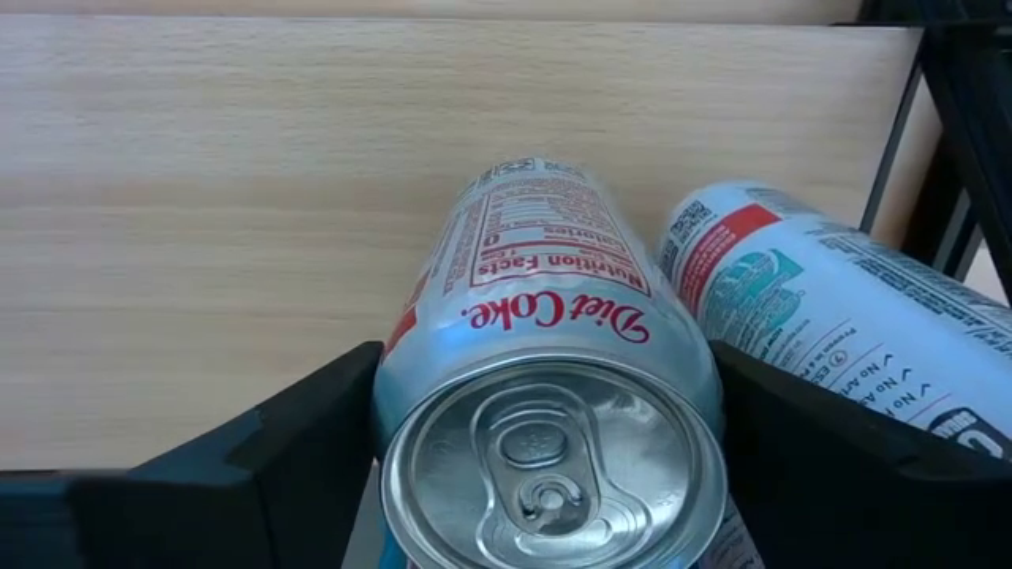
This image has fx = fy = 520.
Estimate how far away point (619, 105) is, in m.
0.19
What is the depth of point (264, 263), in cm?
20.4
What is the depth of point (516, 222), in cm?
10.4
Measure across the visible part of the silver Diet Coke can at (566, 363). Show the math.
Actual size: about 5.6 cm
Opposite edges: (380, 363), (713, 363)
Size in the image = 713 - 380 = 333 px
